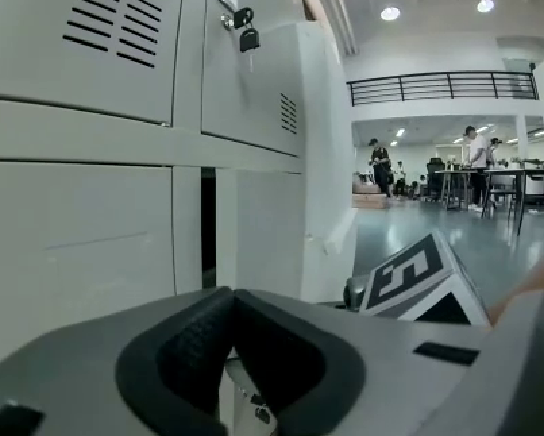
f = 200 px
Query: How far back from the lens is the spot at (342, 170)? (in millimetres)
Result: 577 millimetres
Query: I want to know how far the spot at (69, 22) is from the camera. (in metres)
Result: 0.045 metres
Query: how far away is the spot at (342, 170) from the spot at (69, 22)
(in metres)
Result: 0.618 metres
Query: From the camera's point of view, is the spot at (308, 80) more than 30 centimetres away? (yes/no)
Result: Yes
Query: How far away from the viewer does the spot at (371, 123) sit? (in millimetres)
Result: 5420 millimetres
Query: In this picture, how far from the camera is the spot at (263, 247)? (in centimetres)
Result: 28.1 centimetres
